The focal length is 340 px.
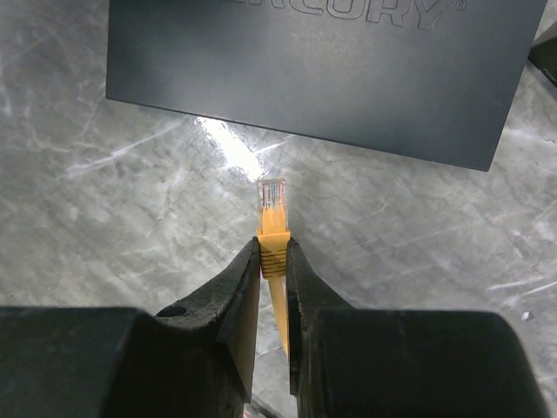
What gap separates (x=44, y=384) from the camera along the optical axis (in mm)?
30

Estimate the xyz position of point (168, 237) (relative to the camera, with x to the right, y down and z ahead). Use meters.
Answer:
(-0.063, 0.016, 0.185)

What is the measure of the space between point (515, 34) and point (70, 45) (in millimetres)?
193

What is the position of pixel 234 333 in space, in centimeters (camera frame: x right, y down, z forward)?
(-1.1, 2.8, 7.6)

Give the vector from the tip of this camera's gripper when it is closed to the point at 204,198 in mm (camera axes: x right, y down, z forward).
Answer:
(-36, -23, 27)

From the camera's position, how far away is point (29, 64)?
0.174 m

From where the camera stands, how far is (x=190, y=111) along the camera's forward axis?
14.2cm

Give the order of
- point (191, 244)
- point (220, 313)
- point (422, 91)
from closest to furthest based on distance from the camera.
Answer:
point (220, 313) < point (422, 91) < point (191, 244)

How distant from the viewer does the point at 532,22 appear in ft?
0.375

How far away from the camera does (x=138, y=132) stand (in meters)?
0.173

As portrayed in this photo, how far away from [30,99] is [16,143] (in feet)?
0.086

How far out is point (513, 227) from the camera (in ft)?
0.506

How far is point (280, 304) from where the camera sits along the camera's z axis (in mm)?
160

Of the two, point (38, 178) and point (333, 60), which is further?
point (38, 178)

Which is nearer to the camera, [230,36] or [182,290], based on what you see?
[230,36]

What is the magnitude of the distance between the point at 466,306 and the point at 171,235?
0.155 m

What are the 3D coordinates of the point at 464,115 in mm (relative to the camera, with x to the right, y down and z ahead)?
(66, -34, 125)

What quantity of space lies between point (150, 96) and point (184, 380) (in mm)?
124

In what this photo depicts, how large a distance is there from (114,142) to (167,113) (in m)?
0.034

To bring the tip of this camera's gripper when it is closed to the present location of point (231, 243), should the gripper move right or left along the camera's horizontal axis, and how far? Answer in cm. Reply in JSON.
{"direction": "left", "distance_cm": 2.3}

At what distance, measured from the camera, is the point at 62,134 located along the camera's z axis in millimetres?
180

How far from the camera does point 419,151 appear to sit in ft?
0.429

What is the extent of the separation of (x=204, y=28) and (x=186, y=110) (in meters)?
0.032

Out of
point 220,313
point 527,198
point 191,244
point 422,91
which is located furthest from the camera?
point 191,244

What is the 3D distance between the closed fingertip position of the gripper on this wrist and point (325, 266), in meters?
0.038

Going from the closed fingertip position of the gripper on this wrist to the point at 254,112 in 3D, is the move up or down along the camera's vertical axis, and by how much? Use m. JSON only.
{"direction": "up", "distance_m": 0.056}
